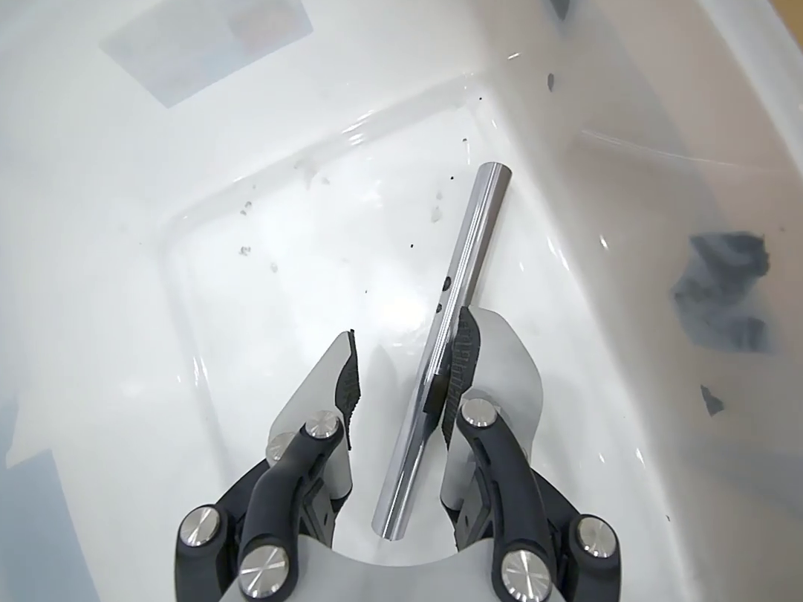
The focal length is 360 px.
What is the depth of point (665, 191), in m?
0.080
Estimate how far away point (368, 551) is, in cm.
15.1
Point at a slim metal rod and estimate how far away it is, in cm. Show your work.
Pixel: (448, 303)
Endpoints: (387, 539), (500, 164)
Size in pixels = sqrt((500 - 387)^2 + (539 - 164)^2) = 392 px
Real size ≈ 15.8 cm
Distance = focal length * real size / size in pixels = 360 * 15.8 / 392 = 14.5 cm
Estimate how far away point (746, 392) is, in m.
0.079
